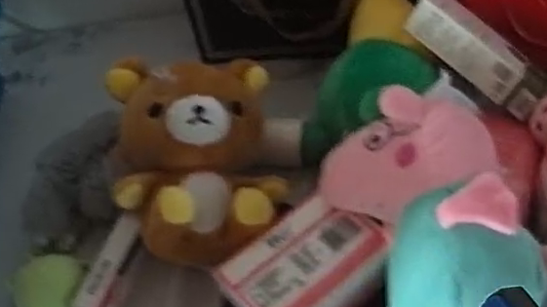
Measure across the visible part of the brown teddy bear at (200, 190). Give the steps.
True size ≈ 17.2 cm
Endpoints: (192, 61), (205, 266)
Size in pixels = √((205 − 192)² + (266 − 61)²) = 205 px
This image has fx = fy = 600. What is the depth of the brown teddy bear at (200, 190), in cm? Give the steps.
Depth = focal length × true size ÷ size in pixels = 600 × 17.2 ÷ 205 = 50.3 cm
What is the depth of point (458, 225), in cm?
35.6
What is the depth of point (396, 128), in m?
0.423
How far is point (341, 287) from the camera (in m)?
0.413
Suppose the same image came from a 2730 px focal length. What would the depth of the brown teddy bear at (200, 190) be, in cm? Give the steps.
Depth = focal length × true size ÷ size in pixels = 2730 × 17.2 ÷ 205 = 229.1 cm
